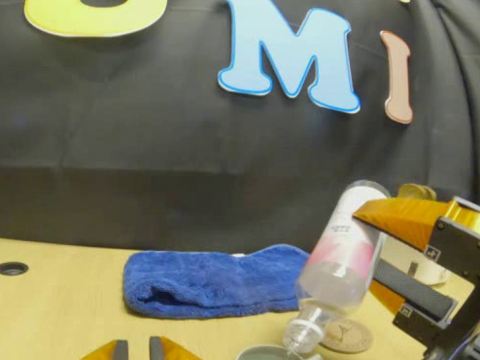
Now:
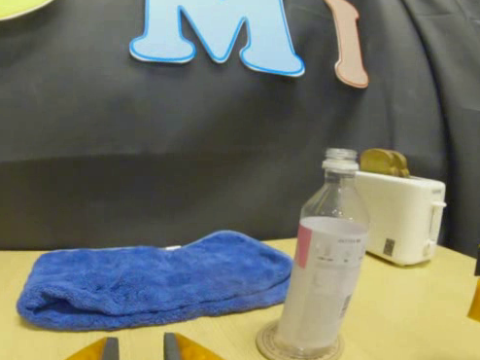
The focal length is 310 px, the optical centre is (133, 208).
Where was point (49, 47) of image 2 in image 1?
[144, 67]
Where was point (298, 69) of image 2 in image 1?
[355, 107]
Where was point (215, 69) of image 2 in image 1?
[286, 103]
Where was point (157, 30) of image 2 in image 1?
[242, 63]
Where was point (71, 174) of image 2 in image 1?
[159, 185]
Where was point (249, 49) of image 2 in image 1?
[316, 86]
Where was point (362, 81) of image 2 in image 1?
[407, 117]
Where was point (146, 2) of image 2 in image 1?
[232, 34]
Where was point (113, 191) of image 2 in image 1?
[193, 202]
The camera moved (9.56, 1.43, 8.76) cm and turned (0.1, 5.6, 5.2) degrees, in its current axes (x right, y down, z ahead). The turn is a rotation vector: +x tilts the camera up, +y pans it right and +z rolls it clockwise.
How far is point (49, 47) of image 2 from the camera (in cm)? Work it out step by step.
Match in image 1: (144, 67)
Lens distortion: too large to triangulate
Depth by eye: about 47.7 cm
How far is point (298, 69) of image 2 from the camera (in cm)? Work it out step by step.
Match in image 1: (355, 107)
Lens distortion: too large to triangulate
Depth by eye: about 54.2 cm
